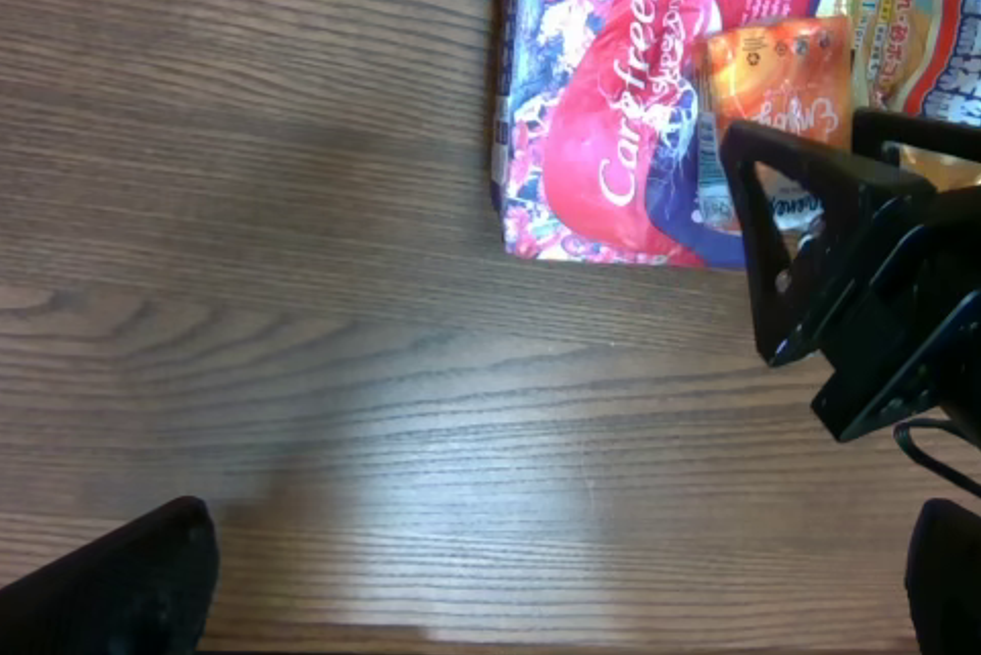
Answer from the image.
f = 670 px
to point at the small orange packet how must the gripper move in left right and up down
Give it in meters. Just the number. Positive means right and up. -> (0.079, 0.044)
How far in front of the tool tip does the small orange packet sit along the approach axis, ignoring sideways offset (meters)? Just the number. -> 0.175
